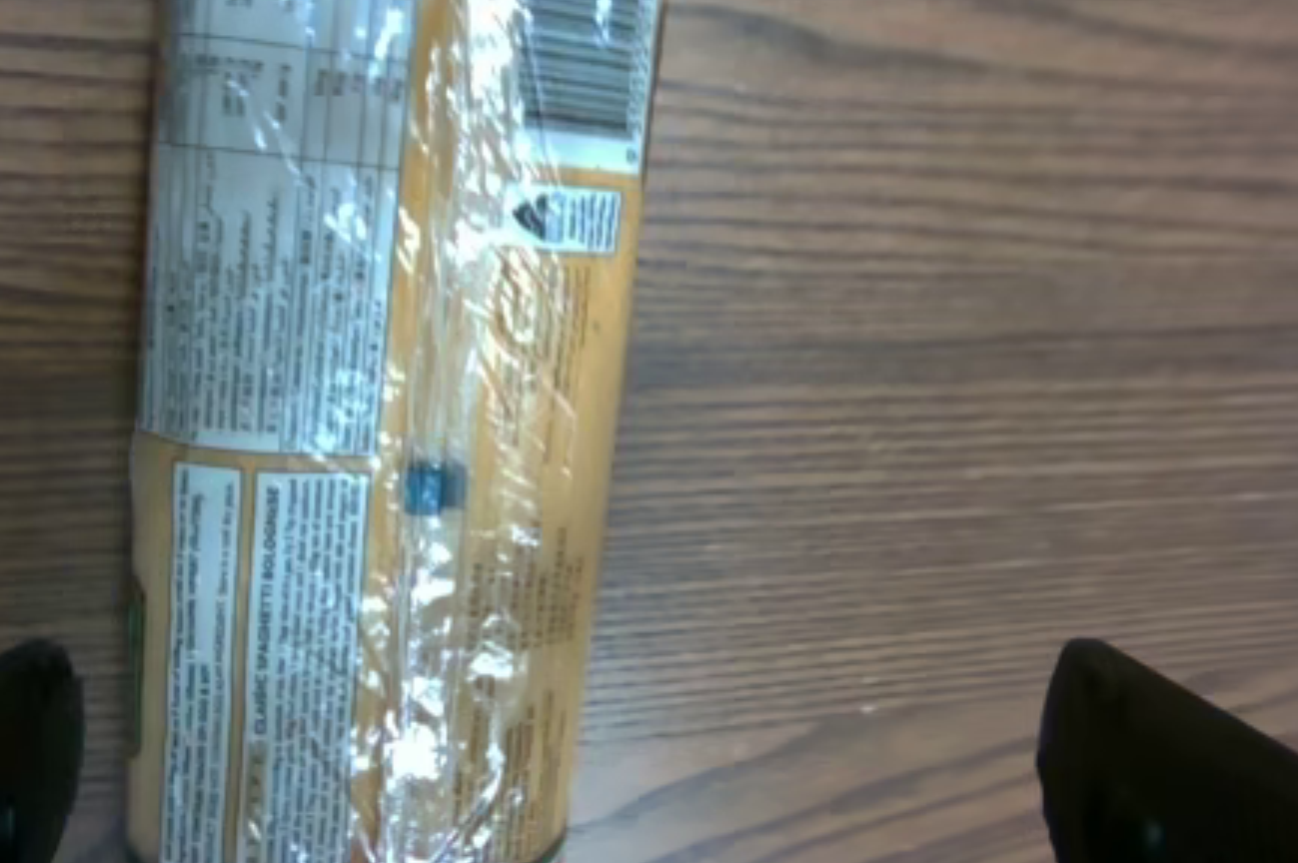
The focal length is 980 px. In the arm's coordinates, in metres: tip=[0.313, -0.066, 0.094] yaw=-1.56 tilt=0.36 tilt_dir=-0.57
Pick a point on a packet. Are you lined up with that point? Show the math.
Packet: at (379, 349)
Spot straight below the gripper: (452, 480)
Offset right in the picture ≈ -0.012 m
Offset up in the picture ≈ 0.023 m
Picture right, in the arm's axes = (cos(yaw), sin(yaw)) = (cos(-1.56), sin(-1.56)) = (0.011, -1.000)
Picture up, in the arm's axes = (-sin(yaw), cos(yaw)) = (1.000, 0.011)
Move = offset right · picture right + offset up · picture up = -0.012 · (0.011, -1.000) + 0.023 · (1.000, 0.011) = (0.023, 0.012) m
Goal = tip + move = (0.313, -0.066) + (0.023, 0.012) = (0.336, -0.054) m
Distance to move = √(0.023² + 0.012²) = 0.026 m
Lined up (within 0.02 m)? 0.026 ≥ 0.02, so no
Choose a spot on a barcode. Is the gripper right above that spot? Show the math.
Barcode: at (589, 31)
Spot straight below the gripper: (452, 480)
Offset right in the picture ≈ 0.023 m
Offset up in the picture ≈ 0.075 m
Picture right, in the arm's axes = (cos(yaw), sin(yaw)) = (cos(-1.56), sin(-1.56)) = (0.011, -1.000)
Picture up, in the arm's axes = (-sin(yaw), cos(yaw)) = (1.000, 0.011)
Move = offset right · picture right + offset up · picture up = 0.023 · (0.011, -1.000) + 0.075 · (1.000, 0.011) = (0.075, -0.022) m
Goal = tip + move = (0.313, -0.066) + (0.075, -0.022) = (0.388, -0.088) m
Distance to move = √(0.075² + (-0.022)²) = 0.078 m
Lined up (within 0.02 m)? 0.078 ≥ 0.02, so no
